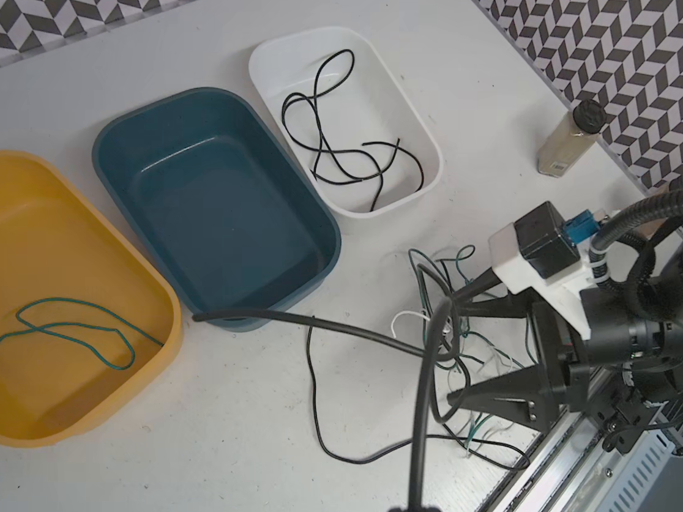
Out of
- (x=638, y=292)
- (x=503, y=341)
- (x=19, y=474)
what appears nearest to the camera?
(x=638, y=292)

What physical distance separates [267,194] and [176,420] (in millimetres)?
255

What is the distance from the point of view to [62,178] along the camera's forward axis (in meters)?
0.437

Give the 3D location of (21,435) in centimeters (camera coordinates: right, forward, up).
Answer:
(-26.6, 38.1, -14.5)

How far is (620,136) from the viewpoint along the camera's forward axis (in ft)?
2.077

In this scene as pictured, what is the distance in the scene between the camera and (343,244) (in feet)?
1.722

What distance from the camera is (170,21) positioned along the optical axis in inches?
24.58

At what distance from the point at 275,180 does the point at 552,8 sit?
520mm

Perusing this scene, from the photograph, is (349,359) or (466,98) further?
(466,98)

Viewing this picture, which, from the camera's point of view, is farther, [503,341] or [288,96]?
[288,96]

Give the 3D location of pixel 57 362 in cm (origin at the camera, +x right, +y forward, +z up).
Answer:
(-26.6, 43.2, -9.9)

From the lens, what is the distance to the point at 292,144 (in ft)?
1.886

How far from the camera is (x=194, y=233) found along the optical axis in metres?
0.500

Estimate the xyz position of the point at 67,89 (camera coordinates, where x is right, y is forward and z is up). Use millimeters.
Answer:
(-313, 559, 179)

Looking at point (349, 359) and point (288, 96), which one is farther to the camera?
point (288, 96)

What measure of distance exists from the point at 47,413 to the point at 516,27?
82.6cm

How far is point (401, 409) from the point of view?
1.479ft

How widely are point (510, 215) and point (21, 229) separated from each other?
22.75 inches

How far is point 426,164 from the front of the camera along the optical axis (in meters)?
0.560

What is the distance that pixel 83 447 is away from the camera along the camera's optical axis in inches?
15.85

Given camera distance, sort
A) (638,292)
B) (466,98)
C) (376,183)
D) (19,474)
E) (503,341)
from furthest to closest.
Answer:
(466,98) > (376,183) > (503,341) > (19,474) > (638,292)

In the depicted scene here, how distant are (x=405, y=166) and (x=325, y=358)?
10.84 inches

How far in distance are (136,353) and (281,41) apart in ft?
1.282
